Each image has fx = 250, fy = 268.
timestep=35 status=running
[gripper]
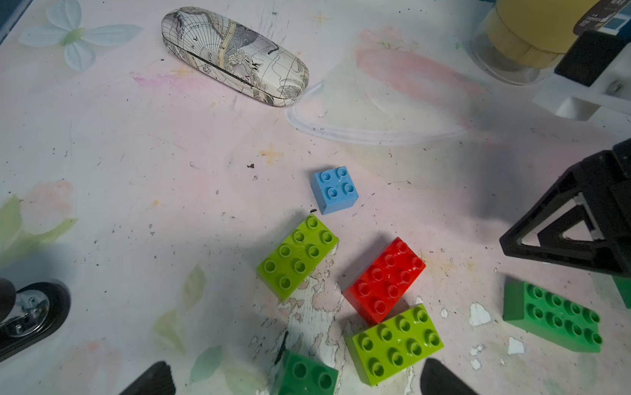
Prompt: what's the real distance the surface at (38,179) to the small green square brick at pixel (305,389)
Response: ~26.8 cm

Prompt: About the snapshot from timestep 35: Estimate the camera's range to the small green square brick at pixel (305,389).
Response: ~14.2 cm

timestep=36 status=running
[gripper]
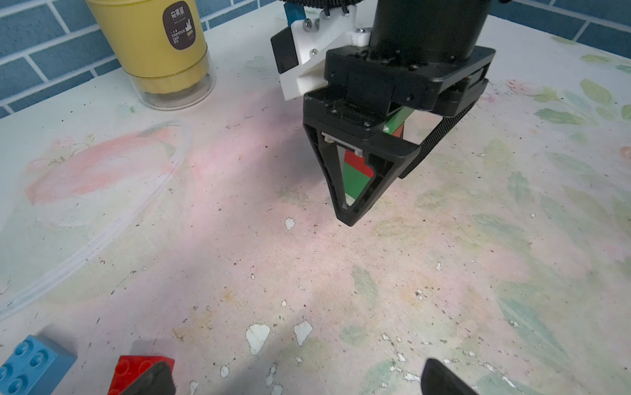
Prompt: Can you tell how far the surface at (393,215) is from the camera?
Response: ~25.3 cm

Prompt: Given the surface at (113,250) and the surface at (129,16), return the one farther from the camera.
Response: The surface at (129,16)

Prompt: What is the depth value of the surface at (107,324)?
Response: ~18.7 cm

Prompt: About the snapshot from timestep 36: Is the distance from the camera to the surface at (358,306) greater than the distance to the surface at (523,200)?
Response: No

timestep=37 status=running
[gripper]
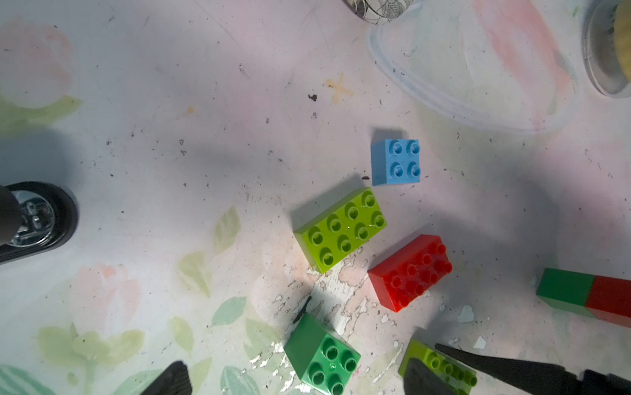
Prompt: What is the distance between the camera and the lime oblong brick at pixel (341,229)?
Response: ~18.6 cm

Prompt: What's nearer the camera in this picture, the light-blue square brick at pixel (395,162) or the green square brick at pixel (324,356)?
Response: The green square brick

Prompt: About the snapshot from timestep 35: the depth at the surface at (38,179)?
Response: ~20.2 cm

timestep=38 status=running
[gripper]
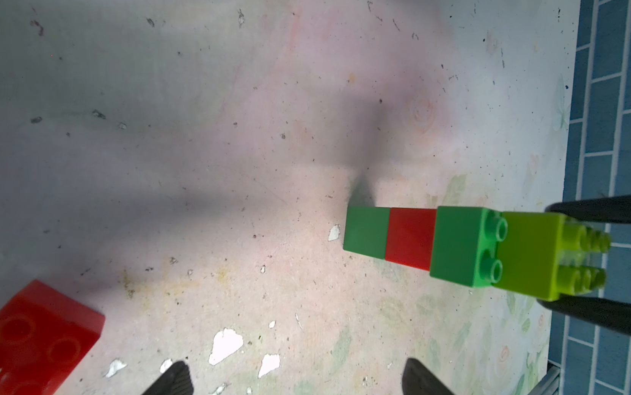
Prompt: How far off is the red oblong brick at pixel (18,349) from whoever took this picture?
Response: ~7.9 cm

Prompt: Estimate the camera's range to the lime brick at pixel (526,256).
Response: ~11.5 cm

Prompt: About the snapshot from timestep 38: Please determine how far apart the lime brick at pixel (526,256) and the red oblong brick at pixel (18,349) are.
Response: ~20.1 cm

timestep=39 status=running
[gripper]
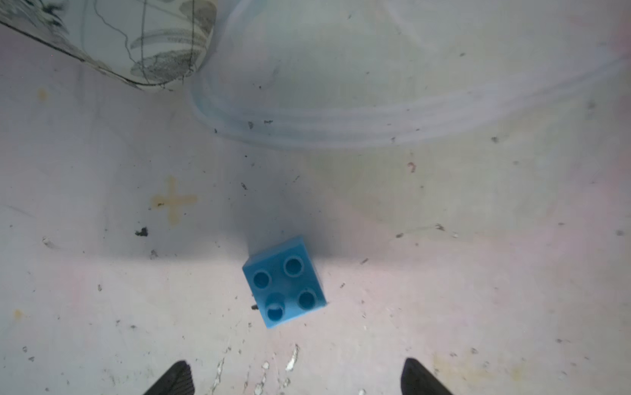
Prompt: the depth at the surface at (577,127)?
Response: ~14.4 cm

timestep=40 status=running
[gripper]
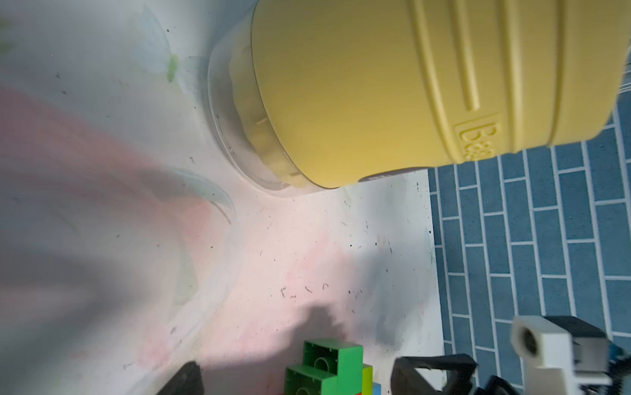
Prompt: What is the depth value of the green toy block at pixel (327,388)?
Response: ~16.0 cm

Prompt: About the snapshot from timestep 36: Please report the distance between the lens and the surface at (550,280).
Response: ~22.1 cm

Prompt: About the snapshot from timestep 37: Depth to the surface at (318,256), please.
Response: ~17.8 cm

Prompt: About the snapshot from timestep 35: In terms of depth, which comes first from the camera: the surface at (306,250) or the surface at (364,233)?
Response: The surface at (306,250)

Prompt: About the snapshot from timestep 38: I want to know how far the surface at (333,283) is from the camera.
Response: ~18.7 cm

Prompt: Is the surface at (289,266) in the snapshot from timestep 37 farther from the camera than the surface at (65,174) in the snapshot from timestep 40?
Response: Yes

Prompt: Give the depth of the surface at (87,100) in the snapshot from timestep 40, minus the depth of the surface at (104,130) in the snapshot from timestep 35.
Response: -12.9 cm

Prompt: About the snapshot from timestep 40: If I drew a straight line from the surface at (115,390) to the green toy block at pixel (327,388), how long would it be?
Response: ~12.0 cm

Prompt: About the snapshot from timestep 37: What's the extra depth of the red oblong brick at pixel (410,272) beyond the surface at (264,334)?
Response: ~2.7 cm

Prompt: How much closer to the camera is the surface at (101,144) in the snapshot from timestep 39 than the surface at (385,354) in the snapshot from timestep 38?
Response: 9.5 cm

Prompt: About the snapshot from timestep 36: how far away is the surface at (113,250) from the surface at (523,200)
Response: ~39.7 cm

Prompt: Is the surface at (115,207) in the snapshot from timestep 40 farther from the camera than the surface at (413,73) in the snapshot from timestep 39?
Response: No

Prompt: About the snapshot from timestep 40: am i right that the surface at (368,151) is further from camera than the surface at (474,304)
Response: No

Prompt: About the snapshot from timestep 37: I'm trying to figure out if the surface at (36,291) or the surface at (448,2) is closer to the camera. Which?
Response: The surface at (36,291)

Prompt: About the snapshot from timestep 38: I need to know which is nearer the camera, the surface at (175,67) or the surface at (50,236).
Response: The surface at (50,236)

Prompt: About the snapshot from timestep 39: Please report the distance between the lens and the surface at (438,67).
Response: ~13.8 cm

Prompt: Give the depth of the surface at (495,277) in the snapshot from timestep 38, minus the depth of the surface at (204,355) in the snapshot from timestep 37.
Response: -4.9 cm

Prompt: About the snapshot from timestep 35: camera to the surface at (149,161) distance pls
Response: ~22.8 cm

